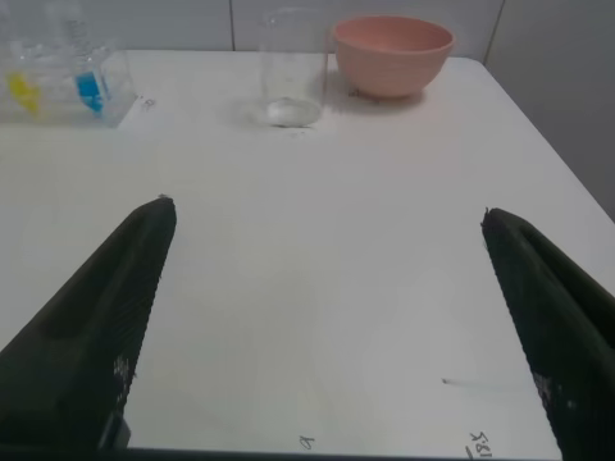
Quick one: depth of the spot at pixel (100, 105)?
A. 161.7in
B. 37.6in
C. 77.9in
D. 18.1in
D.

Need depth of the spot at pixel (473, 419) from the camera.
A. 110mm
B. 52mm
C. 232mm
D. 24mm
C.

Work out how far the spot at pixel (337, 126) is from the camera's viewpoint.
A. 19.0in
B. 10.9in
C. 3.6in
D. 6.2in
A.

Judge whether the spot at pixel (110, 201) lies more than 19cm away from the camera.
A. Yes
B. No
A.

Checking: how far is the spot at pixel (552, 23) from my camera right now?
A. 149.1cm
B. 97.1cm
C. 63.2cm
C.

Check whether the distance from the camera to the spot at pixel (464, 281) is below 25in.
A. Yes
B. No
A.

